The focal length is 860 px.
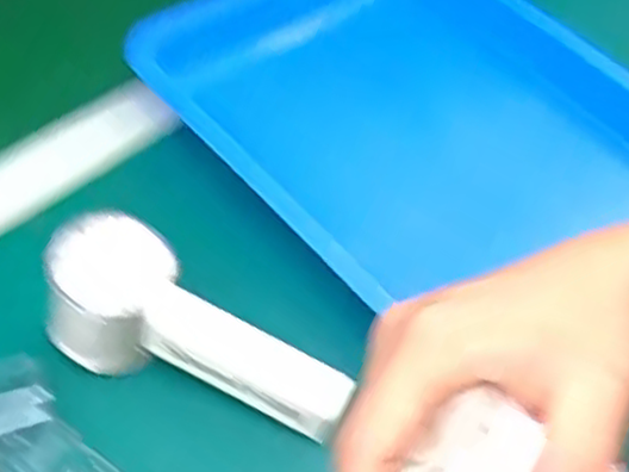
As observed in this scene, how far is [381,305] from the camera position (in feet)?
1.417

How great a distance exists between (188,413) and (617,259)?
0.218 m

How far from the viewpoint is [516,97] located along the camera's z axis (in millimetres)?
603

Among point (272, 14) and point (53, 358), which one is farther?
point (272, 14)

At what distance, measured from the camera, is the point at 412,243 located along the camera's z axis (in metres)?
0.657

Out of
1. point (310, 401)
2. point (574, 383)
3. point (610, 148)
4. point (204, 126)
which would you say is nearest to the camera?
point (574, 383)

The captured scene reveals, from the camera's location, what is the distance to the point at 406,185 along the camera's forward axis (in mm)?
653

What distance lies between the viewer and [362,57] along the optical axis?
645 mm

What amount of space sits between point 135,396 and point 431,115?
332mm

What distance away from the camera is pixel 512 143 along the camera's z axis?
61.1 centimetres

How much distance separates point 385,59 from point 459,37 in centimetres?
5.8

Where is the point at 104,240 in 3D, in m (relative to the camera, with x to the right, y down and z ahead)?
(-0.099, 0.002, 0.407)

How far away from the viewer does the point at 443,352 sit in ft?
0.819

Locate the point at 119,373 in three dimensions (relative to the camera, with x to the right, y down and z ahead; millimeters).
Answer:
(-95, 67, 421)

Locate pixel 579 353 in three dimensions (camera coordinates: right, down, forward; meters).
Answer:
(0.077, 0.034, 0.247)

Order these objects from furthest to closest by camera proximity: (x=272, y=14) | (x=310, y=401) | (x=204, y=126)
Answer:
(x=272, y=14)
(x=204, y=126)
(x=310, y=401)

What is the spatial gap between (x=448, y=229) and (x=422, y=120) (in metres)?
0.084

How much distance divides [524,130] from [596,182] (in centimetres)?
6.3

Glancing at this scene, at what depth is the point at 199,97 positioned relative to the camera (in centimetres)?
65.6

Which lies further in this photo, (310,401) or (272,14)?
(272,14)

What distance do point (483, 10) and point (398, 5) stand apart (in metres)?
0.061

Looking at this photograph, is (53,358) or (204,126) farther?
(204,126)

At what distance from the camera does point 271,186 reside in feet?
1.559
